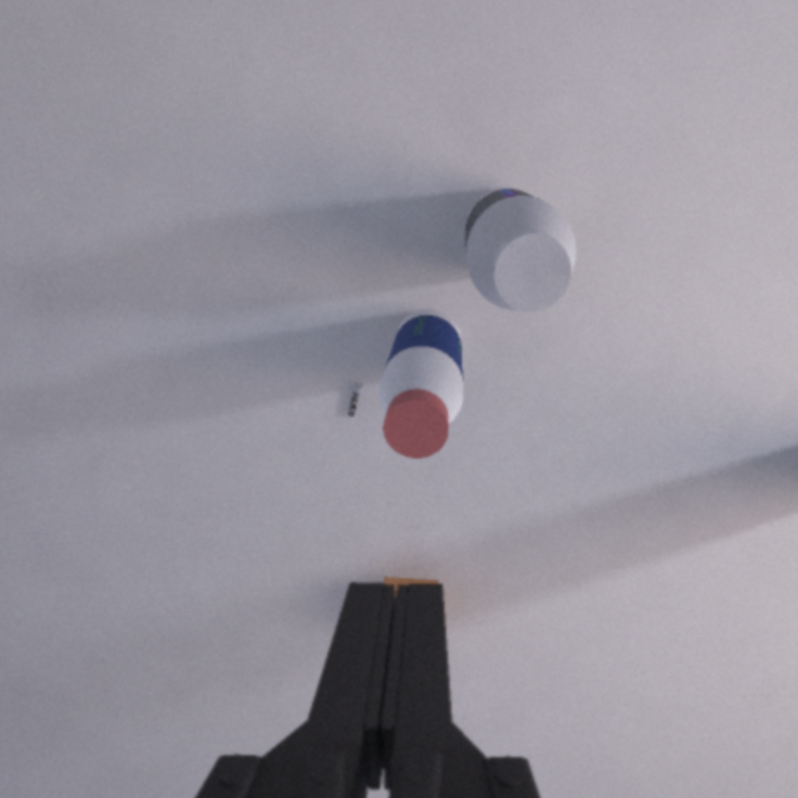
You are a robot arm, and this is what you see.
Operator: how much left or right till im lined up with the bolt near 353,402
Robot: About 0.053 m left.
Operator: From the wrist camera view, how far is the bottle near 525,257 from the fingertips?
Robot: My estimate: 0.139 m.
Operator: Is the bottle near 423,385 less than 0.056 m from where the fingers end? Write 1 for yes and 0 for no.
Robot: 0
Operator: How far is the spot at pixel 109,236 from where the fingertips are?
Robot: roughly 0.322 m
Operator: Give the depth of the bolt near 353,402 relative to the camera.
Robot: It's about 0.369 m away.
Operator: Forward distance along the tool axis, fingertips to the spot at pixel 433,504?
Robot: Looks like 0.246 m.
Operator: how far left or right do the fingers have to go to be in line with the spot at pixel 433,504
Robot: Something like 0.001 m right.
